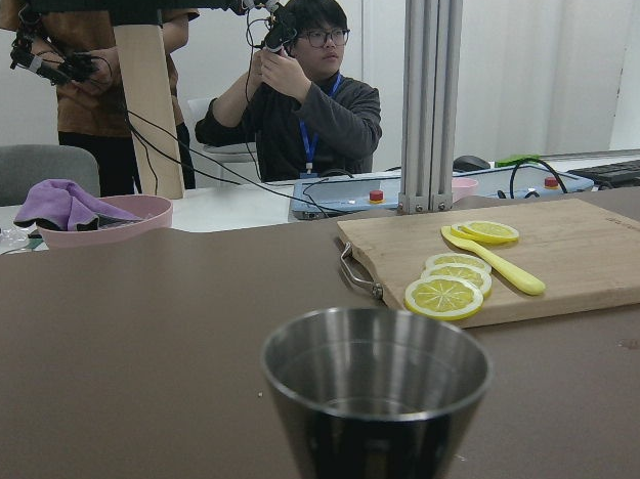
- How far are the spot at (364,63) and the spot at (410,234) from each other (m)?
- Somewhere around 2.133 meters.
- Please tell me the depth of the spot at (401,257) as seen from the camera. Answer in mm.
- Roughly 461 millimeters.
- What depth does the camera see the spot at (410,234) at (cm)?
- The camera is 52.2 centimeters from the spot at (410,234).
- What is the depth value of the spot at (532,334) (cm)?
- Roughly 35.9 centimeters.
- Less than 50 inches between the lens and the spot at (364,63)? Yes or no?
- No.
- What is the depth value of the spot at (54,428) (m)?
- It's about 0.283 meters away.
